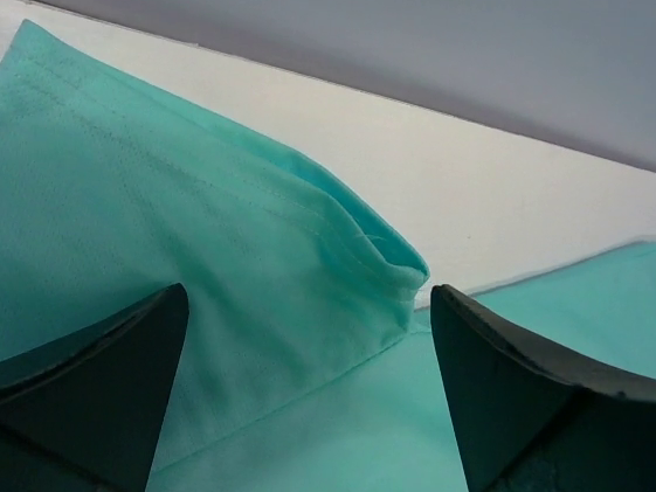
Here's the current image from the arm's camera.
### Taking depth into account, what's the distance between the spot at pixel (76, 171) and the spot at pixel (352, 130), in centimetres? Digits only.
11

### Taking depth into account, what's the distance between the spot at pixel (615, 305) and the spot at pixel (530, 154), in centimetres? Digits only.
15

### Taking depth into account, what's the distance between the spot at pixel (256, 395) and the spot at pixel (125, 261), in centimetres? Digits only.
7

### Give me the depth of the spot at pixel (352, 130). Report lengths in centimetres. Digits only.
20

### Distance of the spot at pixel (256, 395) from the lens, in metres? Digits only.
0.17

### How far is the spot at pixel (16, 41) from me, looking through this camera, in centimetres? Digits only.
13

